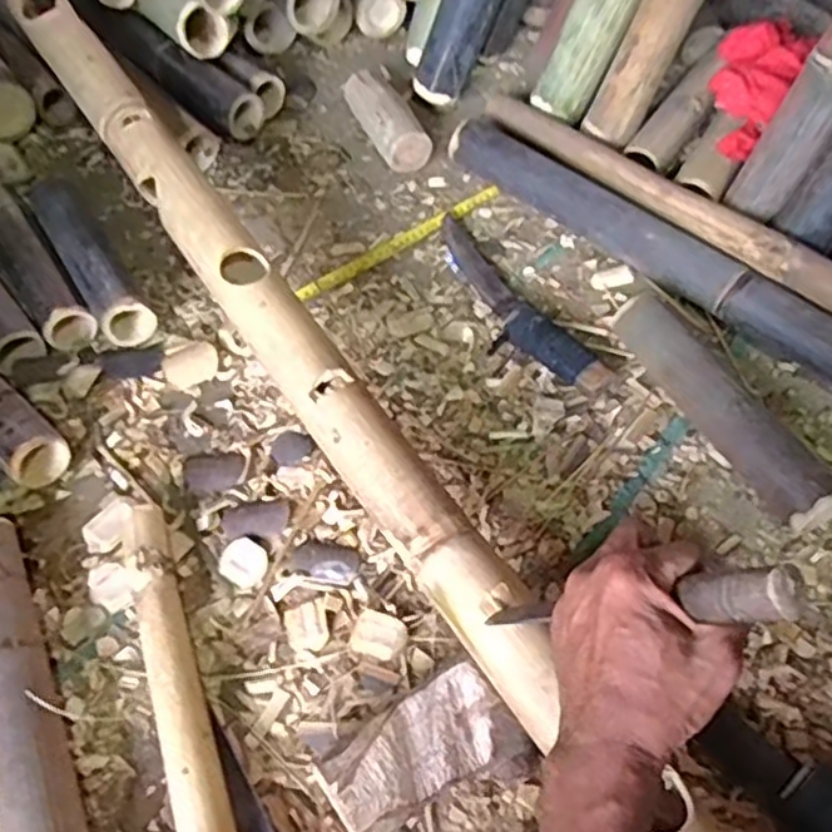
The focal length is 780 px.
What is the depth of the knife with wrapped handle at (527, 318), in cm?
82.8
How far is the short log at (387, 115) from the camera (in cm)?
98.2
